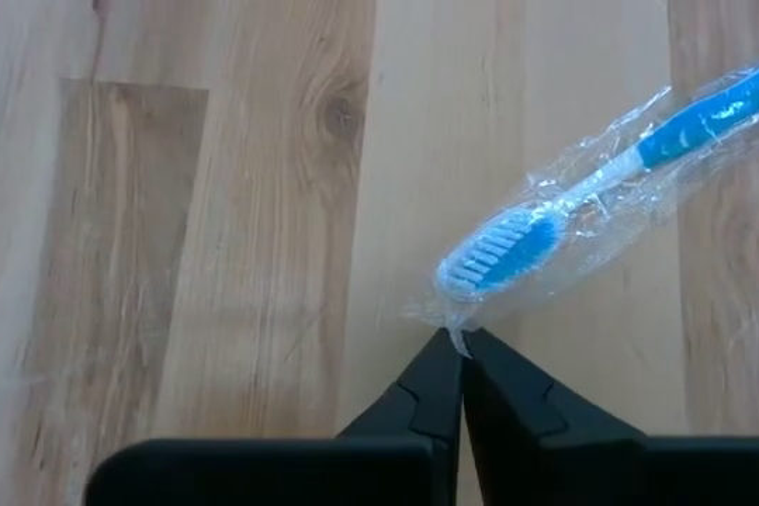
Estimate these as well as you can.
Is the gripper's horizontal pixel coordinate larger or smaller than the blue handle's, when x is measured from the right edge of the camera image?
1: larger
2: smaller
Answer:
1: larger
From the camera's view, if the gripper moved a little rightward, would the space between it and the blue handle get smaller or larger?
1: smaller
2: larger
Answer:
1: smaller
